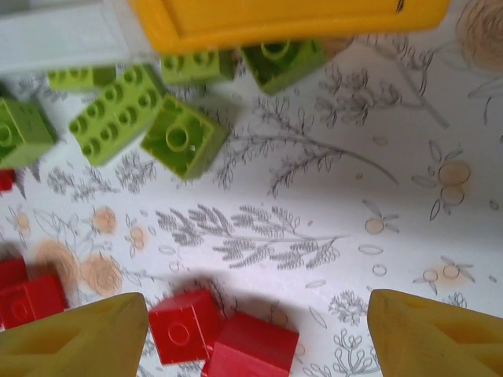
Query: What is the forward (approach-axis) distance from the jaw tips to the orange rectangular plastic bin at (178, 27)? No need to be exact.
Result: 8 centimetres
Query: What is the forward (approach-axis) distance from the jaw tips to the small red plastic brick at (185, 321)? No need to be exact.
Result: 5 centimetres
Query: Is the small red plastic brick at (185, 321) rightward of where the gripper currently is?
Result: no
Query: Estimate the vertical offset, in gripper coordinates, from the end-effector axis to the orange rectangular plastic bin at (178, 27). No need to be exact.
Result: up: 8 centimetres
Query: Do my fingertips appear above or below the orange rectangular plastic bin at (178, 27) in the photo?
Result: below
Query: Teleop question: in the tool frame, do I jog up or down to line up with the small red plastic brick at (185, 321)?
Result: down
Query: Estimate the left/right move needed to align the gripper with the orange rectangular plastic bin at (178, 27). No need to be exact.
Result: left: 3 centimetres
